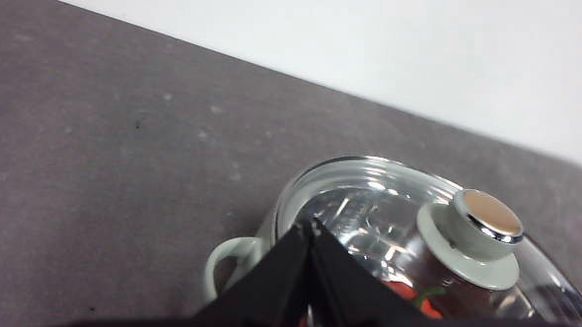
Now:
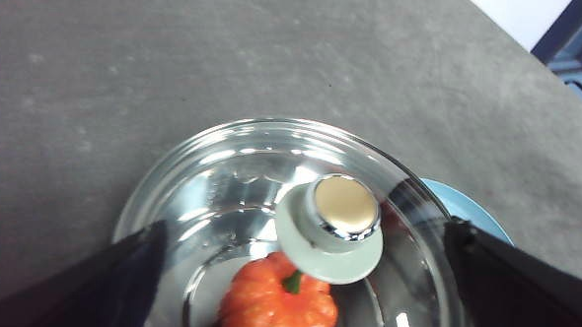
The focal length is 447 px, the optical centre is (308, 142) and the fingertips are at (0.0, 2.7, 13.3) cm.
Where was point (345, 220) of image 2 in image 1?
[490, 223]
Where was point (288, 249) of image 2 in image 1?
[432, 243]
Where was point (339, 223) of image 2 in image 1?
[486, 223]
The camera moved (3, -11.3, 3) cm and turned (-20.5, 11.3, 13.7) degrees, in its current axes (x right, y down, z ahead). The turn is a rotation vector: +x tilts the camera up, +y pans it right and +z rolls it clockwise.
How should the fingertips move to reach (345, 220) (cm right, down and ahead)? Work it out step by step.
Match in image 1: (490, 223)
Lens distortion: small
With the camera's turn undone = (490, 223) rotated by (20.5, -11.3, -13.7) degrees = (390, 29)
Parallax in y = 29 - 220 = -191 px
Pixels from centre = 29 - 142 = -113 px
Depth = (focal length * move down - pixels from centre * move ahead) / parallax = (447 * (-11.3) - (-113) * 3) / (-191) = (-5051.1 - (-339)) / (-191) = -4712.1 / (-191) = 24.7 cm
Right of the camera = (x - centre x) * depth / focal length = (345 - 308) * 24.7 / 447 = 2.0 cm
Down from the camera = (y - centre y) * depth / focal length = (220 - 142) * 24.7 / 447 = 4.3 cm
From the fingertips = (right, down, depth) - fingertips = (2.0, 4.3, 24.7) - (0.0, 2.7, 13.3) = (2.0, 1.6, 11.4) cm
Between the fingers? no
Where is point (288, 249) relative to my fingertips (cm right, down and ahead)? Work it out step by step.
Match in image 1: (432, 243)
Lens distortion: small
With the camera's turn undone = (432, 243) rotated by (20.5, -11.3, -13.7) degrees = (341, 61)
Parallax in y = 61 - 249 = -188 px
Pixels from centre = 61 - 142 = -81 px
Depth = (focal length * move down - pixels from centre * move ahead) / parallax = (447 * (-11.3) - (-81) * 3) / (-188) = (-5051.1 - (-243)) / (-188) = -4808.1 / (-188) = 25.6 cm
Right of the camera = (x - centre x) * depth / focal length = (288 - 308) * 25.6 / 447 = -1.1 cm
Down from the camera = (y - centre y) * depth / focal length = (249 - 142) * 25.6 / 447 = 6.1 cm
From the fingertips = (right, down, depth) - fingertips = (-1.1, 6.1, 25.6) - (0.0, 2.7, 13.3) = (-1.1, 3.4, 12.3) cm
Between the fingers? no
